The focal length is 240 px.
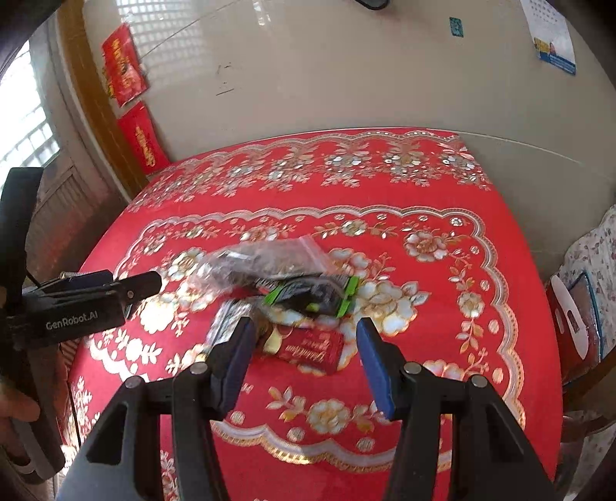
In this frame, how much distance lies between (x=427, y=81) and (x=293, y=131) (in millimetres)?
343

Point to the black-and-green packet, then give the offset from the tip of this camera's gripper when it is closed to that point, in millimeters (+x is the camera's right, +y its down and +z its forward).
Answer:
(315, 295), offset (7, -9, 56)

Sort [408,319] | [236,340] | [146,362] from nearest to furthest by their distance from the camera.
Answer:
[236,340]
[408,319]
[146,362]

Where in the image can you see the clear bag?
[269, 258]

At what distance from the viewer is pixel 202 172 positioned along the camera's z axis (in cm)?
49.6

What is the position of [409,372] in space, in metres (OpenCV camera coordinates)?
(0.037, 0.040, 0.072)

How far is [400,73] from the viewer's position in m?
0.35

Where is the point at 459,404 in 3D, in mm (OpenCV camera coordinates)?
(54, 50, 59)

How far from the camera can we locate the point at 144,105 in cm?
48.1

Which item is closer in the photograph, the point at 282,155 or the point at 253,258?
the point at 253,258

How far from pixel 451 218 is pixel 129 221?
2.060ft

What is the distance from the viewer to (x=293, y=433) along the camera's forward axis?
14.3 centimetres

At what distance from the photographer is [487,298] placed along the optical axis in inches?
6.72

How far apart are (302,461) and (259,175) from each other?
0.41 meters

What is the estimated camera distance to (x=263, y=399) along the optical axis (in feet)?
0.54

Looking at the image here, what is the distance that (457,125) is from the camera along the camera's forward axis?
398 millimetres

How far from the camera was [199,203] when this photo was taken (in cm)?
39.1

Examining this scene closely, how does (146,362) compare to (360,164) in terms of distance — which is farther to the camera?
(360,164)

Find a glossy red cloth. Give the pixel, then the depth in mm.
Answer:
(442, 308), 180 mm

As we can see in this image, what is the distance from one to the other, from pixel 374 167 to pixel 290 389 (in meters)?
0.33
